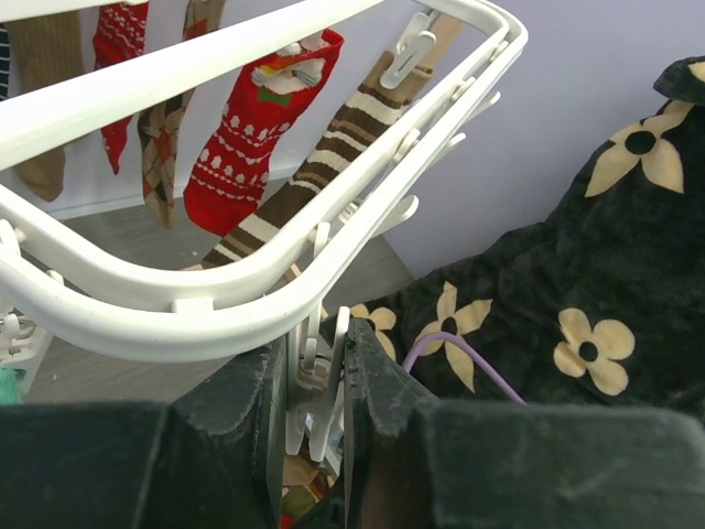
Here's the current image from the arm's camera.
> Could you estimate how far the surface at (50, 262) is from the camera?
Approximately 9.6 centimetres.
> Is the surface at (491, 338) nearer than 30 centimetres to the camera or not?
no
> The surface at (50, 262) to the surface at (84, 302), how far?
My estimate is 2.0 centimetres.
